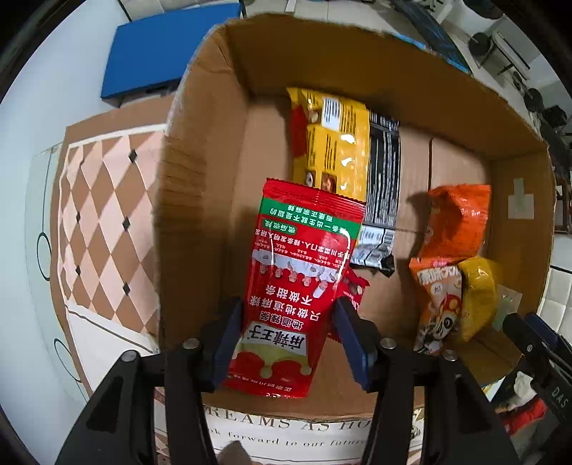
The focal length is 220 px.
how wide the small red packet located at <306, 231> is, in mm?
Answer: 45mm.
How far from the camera would you say the orange bag located at <459, 209> is, in mm?
Answer: 151mm.
How far is the small red packet located at <306, 231> from me, looking through this camera, in mm?
Answer: 108mm.
